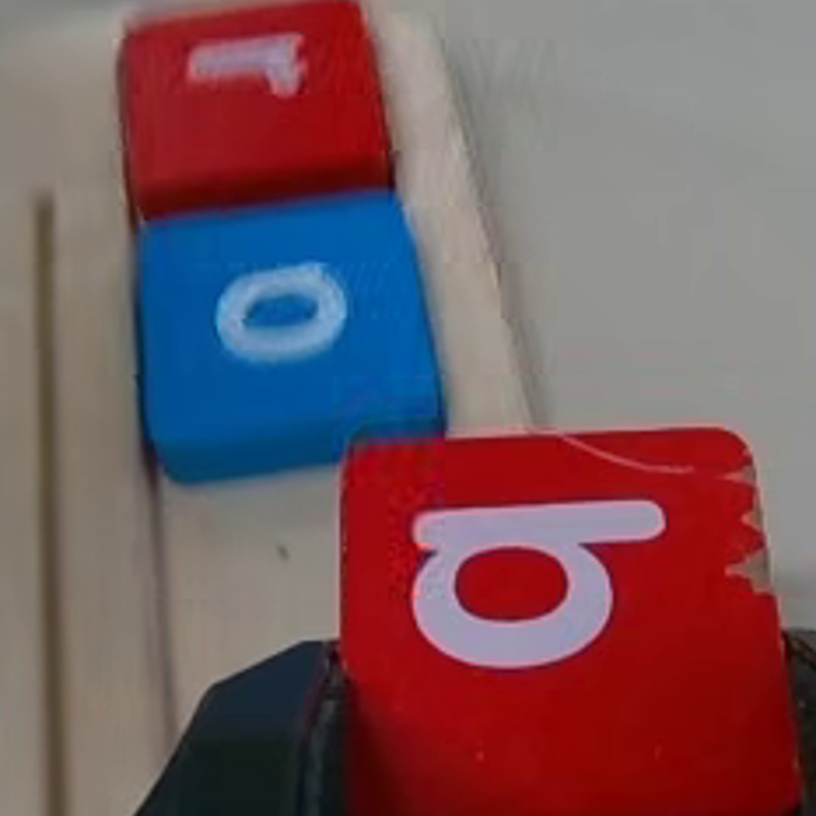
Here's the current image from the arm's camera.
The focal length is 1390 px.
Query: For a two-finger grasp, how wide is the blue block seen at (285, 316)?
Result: Just about 31 millimeters.
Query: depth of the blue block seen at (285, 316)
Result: Estimated at 150 millimeters.
